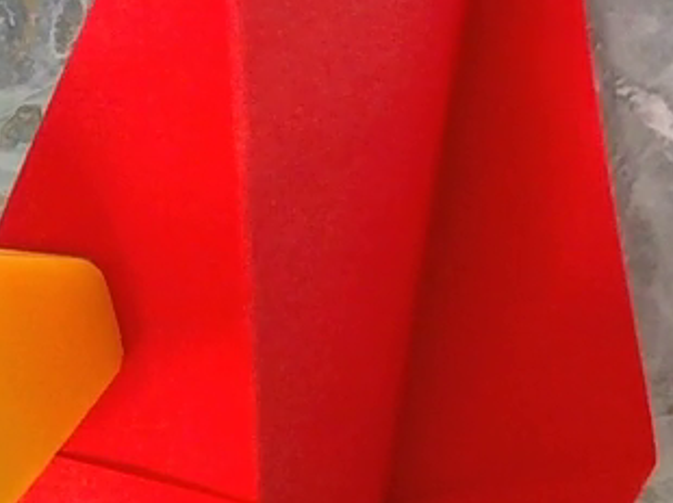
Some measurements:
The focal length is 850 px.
The surface at (155, 254) is how far from the camera?
a: 112 mm b: 237 mm
=> a
Work out how far the surface at (407, 469) is from the camera's viewpoint.
a: 264 mm b: 172 mm c: 113 mm d: 403 mm
=> c
What's the distance from my viewpoint to the surface at (200, 29)?
a: 47 mm b: 110 mm c: 72 mm
=> b
How far do you reckon the surface at (489, 124) is from the surface at (200, 29)?
a: 74 mm b: 20 mm c: 143 mm d: 38 mm
=> d
Need depth of the surface at (539, 378) from the camera.
a: 170 mm b: 109 mm
=> b
